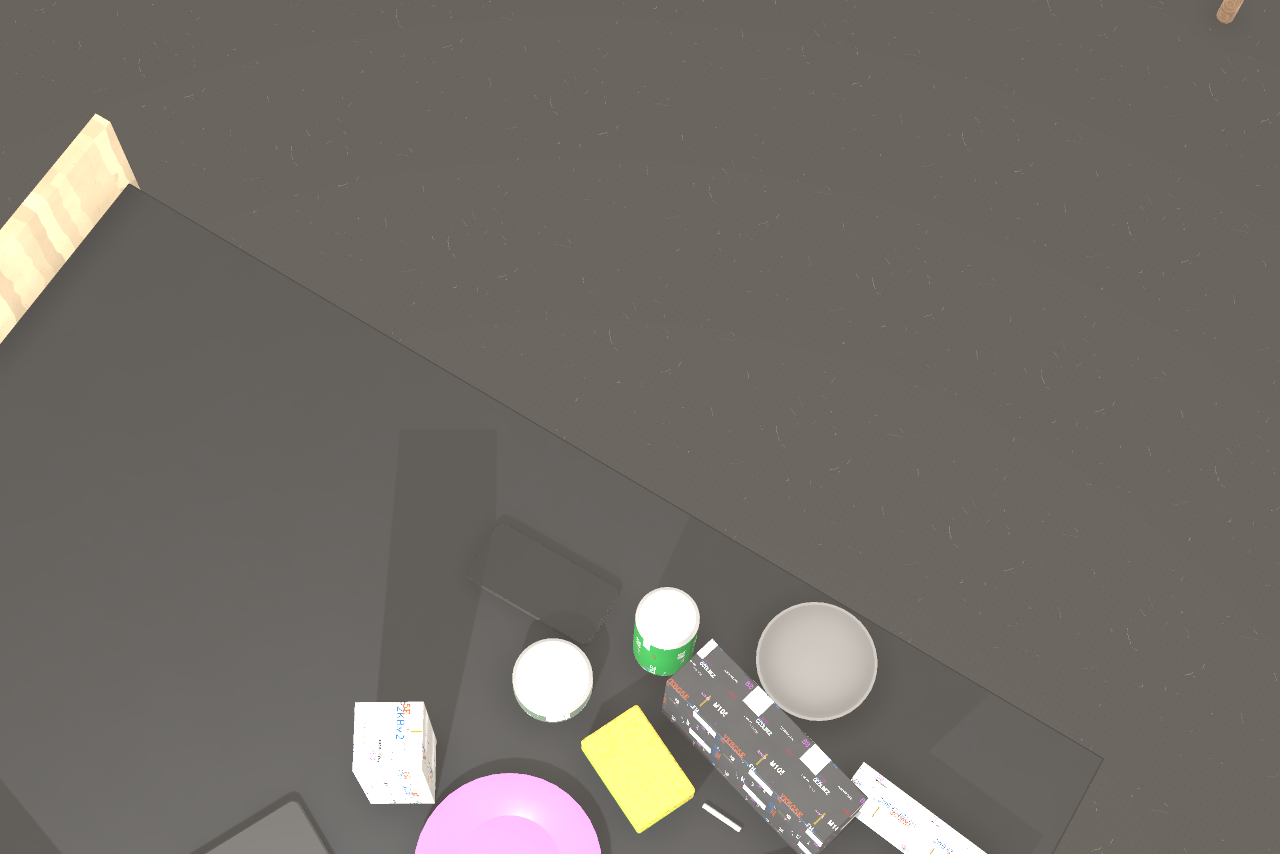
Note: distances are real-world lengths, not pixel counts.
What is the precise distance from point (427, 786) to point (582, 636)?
9.89 inches

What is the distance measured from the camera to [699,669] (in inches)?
79.01

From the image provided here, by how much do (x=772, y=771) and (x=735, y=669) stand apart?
4.26 inches

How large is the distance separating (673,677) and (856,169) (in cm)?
135.0

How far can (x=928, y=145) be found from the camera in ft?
10.373

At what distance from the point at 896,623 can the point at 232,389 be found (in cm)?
109.1

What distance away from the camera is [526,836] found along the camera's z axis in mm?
2083

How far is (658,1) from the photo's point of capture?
324.2 centimetres

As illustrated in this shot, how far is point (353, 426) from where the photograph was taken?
7.355ft

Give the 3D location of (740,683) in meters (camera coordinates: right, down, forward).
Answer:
(0.100, 0.256, 2.003)

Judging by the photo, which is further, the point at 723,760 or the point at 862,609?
the point at 862,609

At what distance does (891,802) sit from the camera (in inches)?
81.64

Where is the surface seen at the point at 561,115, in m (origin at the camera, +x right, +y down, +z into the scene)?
(-0.124, -0.492, 3.163)

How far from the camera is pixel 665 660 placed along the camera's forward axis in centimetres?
208.3

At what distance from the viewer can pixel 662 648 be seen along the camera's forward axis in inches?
80.31

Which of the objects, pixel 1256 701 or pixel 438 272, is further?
pixel 438 272

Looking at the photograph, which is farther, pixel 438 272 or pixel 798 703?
pixel 438 272

